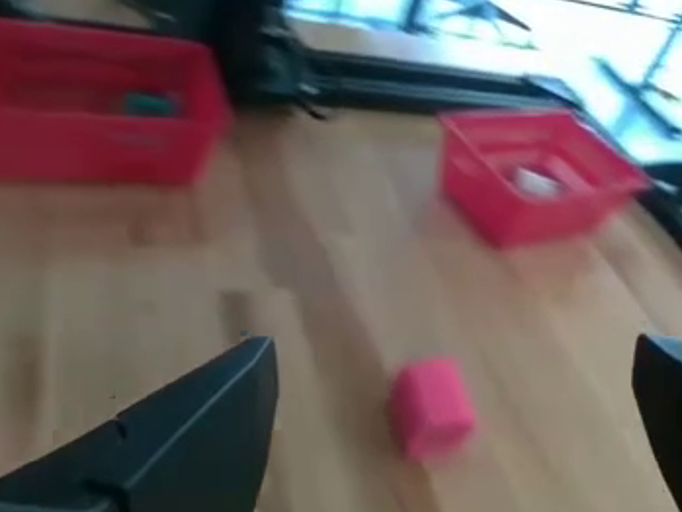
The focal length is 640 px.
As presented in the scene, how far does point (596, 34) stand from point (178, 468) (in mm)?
4050

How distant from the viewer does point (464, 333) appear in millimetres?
402

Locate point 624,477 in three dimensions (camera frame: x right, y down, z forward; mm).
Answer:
(161, 126, 346)

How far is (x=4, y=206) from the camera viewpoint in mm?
396

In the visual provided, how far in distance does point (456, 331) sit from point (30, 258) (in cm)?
25.1

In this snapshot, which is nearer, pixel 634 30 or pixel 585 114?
pixel 585 114

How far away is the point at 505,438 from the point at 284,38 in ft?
1.197

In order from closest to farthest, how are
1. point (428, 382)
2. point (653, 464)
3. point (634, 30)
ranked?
point (428, 382)
point (653, 464)
point (634, 30)

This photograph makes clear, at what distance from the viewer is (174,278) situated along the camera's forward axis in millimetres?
383

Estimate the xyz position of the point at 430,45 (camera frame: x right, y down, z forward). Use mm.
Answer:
(104, -241, 718)

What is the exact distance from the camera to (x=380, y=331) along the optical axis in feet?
1.271

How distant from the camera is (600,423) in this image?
37.1 cm

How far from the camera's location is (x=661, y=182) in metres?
0.585

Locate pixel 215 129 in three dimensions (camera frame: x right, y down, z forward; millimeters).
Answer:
(-79, -81, 418)

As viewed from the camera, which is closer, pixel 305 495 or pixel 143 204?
pixel 305 495

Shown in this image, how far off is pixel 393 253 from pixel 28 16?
0.306 metres

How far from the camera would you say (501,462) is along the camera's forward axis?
0.336 metres

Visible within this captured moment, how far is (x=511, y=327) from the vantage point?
416 mm

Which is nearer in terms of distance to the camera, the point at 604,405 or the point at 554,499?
the point at 554,499

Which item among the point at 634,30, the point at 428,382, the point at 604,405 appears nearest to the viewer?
the point at 428,382

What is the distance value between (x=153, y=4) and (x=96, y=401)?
411 mm

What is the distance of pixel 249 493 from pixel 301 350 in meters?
0.272

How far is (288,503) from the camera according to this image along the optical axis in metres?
0.296
